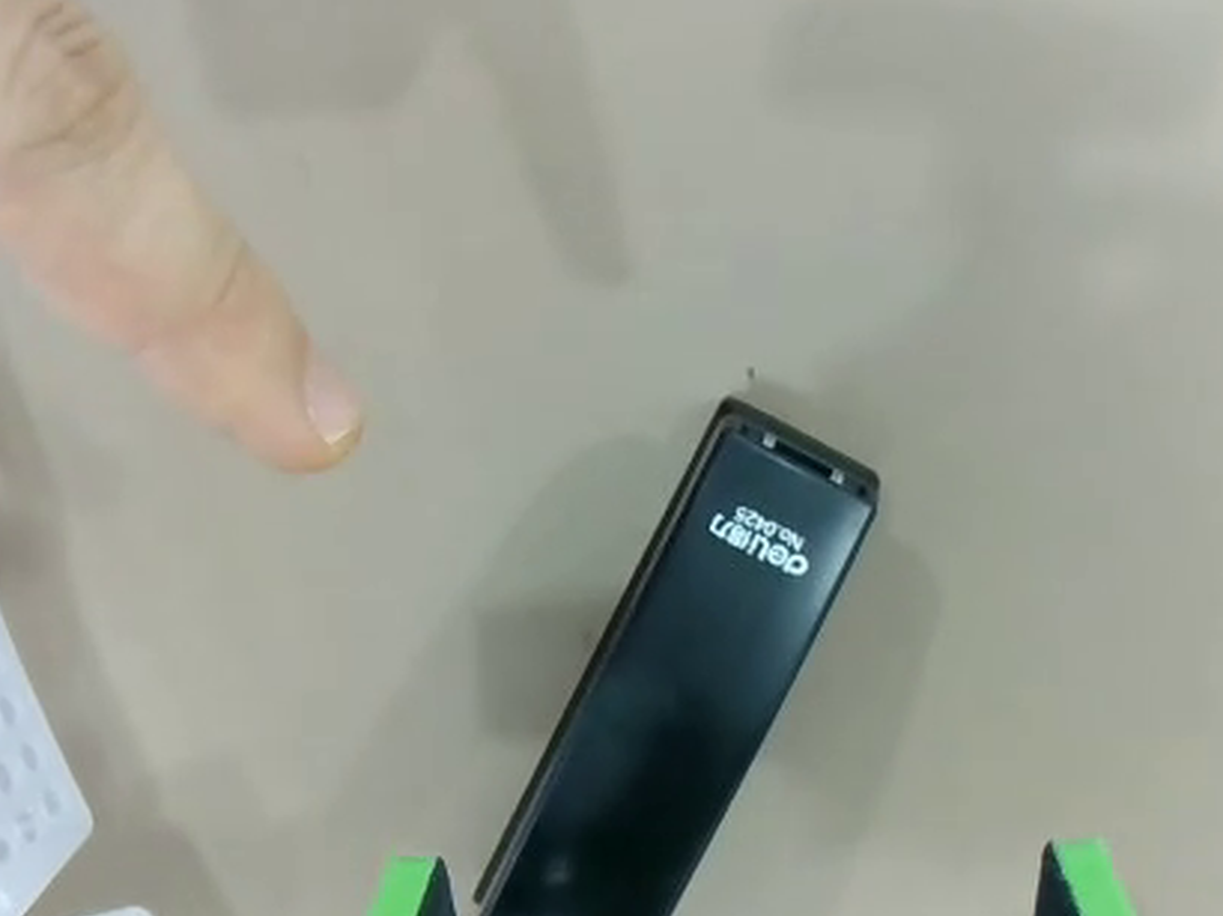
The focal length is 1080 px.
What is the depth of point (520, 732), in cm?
21.4
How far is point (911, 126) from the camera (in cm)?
18.1
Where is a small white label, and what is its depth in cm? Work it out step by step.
Position in the image: (747, 529)
Edge pixels: (714, 514), (807, 561)
Apparent span = sqrt((807 - 714)**2 + (561 - 514)**2) = 104 px
True span ~ 1.6 cm
Depth = focal length * true span / apparent span = 1080 * 1.6 / 104 = 16.6 cm
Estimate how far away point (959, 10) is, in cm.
17.5
